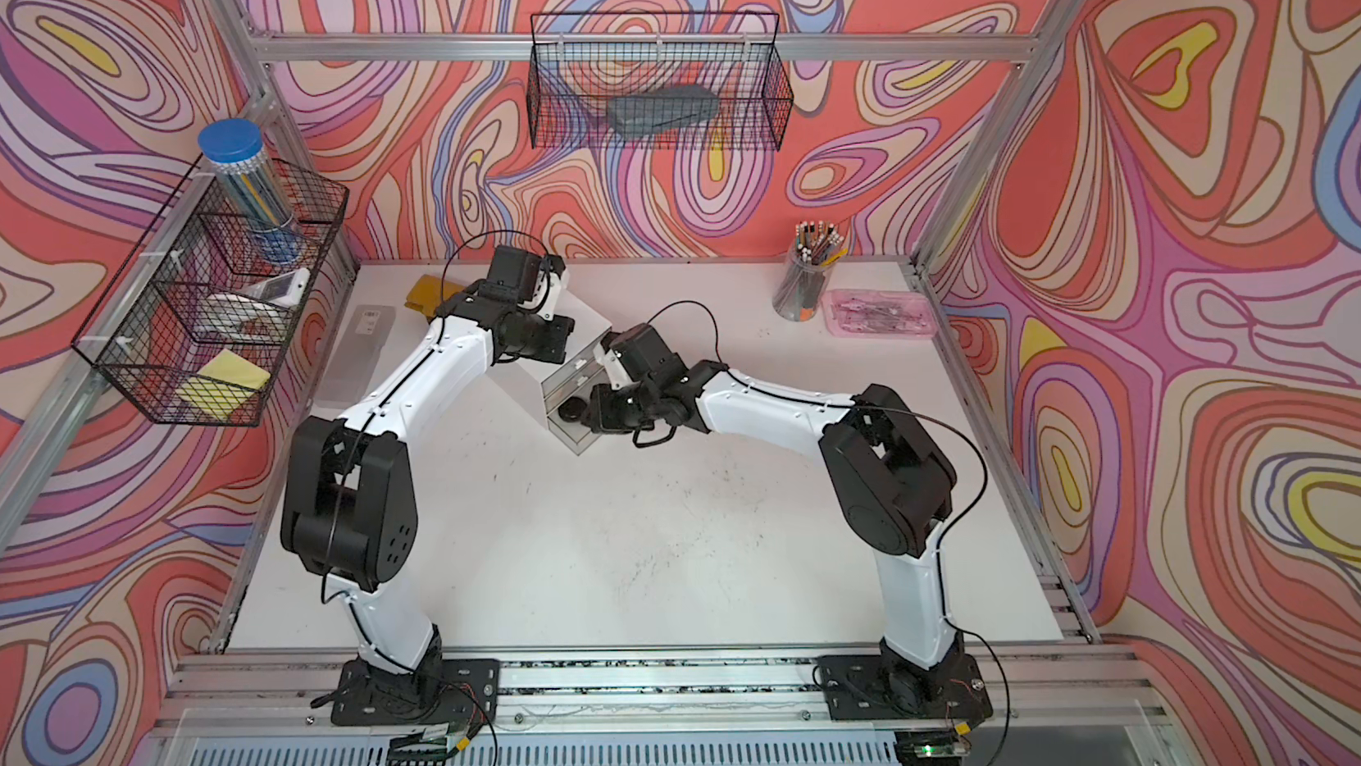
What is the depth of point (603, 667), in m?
0.78
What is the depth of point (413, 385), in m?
0.54
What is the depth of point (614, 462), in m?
0.96
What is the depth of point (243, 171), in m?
0.73
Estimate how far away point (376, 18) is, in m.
0.90
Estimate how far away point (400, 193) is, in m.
1.14
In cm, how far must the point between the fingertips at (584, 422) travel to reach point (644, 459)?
11.8
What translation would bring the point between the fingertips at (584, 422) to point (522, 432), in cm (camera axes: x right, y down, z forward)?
-10.3, 2.6, 5.9
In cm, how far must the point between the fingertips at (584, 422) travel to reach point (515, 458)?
13.0
